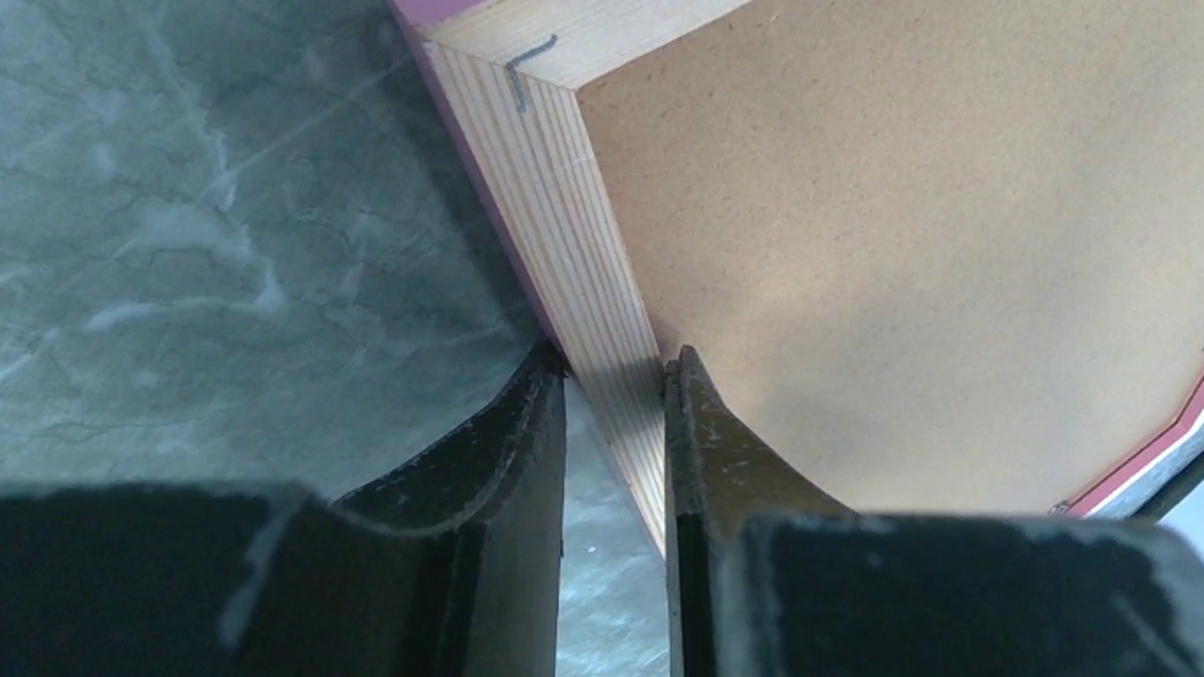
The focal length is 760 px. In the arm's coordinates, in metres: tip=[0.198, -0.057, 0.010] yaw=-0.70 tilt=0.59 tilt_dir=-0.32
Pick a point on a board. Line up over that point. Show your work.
Board: at (968, 193)
Going straight down, the gripper lands at: (607, 338)
Error right in the picture ≈ 0.088 m
Error up in the picture ≈ 0.012 m
Picture right, in the arm's axes = (cos(yaw), sin(yaw)) = (cos(-0.70), sin(-0.70)) = (0.765, -0.644)
Picture up, in the arm's axes = (-sin(yaw), cos(yaw)) = (0.644, 0.765)
Move = error right · picture right + error up · picture up = 0.088 · (0.765, -0.644) + 0.012 · (0.644, 0.765) = (0.075, -0.047) m
New position = tip + move = (0.198, -0.057) + (0.075, -0.047) = (0.273, -0.104) m
Length of the move = √(0.075² + (-0.047)²) = 0.089 m
Lined up before the move (within 0.02 m)? 0.089 ≥ 0.02, so no
